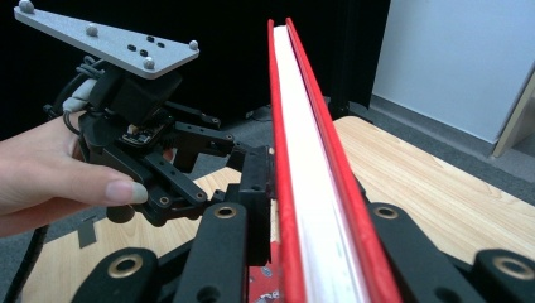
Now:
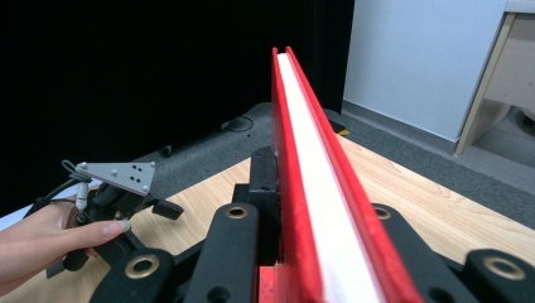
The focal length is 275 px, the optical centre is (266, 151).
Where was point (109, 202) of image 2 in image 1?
moved
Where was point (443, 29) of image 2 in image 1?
[491, 20]
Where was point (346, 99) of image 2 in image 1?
[375, 93]
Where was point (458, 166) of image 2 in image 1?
[495, 169]
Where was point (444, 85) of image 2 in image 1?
[486, 81]
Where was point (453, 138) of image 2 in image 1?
[491, 139]
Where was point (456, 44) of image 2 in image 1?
[504, 37]
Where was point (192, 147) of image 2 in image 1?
hidden
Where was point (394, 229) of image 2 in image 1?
on the gripper
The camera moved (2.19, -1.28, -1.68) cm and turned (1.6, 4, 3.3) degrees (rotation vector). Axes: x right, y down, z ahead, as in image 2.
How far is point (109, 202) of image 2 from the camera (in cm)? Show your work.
Match in image 1: it moved, so can't triangulate
Estimated depth ≈ 29.4 cm
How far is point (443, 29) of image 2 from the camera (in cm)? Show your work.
Match in image 1: (491, 20)
Lens distortion: small
Without the rotation = (491, 20) rotated by (-1.6, -4, -3.3) degrees = (451, 24)
Shift in x = 451 − 443 = 8 px, too small to triangulate
Estimated depth ≈ 121.2 cm
